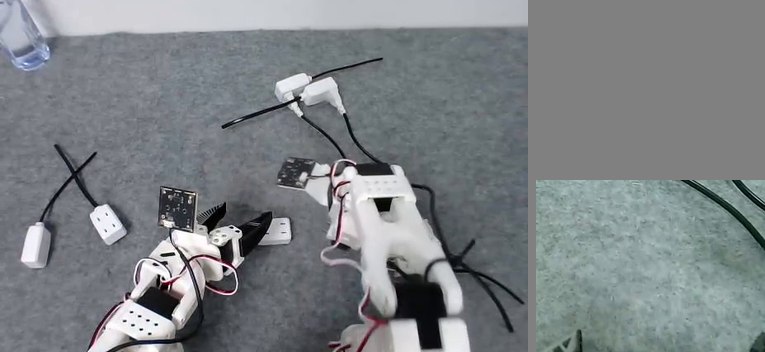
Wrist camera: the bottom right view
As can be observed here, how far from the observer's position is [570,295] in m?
0.202

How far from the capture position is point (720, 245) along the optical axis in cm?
26.7

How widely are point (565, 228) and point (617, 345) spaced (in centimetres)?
8.3

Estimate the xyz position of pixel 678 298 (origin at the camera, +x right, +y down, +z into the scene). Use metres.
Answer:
(0.017, 0.019, 0.225)

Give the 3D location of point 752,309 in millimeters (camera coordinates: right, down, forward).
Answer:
(63, 26, 238)

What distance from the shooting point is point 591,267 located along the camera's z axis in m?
0.219

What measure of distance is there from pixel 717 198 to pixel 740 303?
0.092m

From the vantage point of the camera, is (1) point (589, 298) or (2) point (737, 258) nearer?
(1) point (589, 298)

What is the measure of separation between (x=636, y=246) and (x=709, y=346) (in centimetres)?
7.7

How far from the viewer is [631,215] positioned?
258mm

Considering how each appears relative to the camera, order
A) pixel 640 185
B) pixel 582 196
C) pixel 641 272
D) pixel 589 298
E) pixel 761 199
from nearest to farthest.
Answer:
pixel 589 298 < pixel 641 272 < pixel 582 196 < pixel 640 185 < pixel 761 199

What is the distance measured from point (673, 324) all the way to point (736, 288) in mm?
57

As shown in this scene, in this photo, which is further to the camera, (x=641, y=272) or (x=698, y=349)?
(x=641, y=272)

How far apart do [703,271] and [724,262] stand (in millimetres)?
20

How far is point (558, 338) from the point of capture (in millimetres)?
184

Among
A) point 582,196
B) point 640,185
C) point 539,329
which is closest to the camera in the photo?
point 539,329

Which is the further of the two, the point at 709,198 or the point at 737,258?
the point at 709,198

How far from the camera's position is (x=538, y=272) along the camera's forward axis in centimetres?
20.5

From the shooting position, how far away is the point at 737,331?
223 mm

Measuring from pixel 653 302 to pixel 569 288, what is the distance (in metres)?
0.049

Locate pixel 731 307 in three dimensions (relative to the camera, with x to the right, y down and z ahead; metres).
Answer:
(0.049, 0.025, 0.234)

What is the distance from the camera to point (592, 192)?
26.1 centimetres

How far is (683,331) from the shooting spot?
211mm
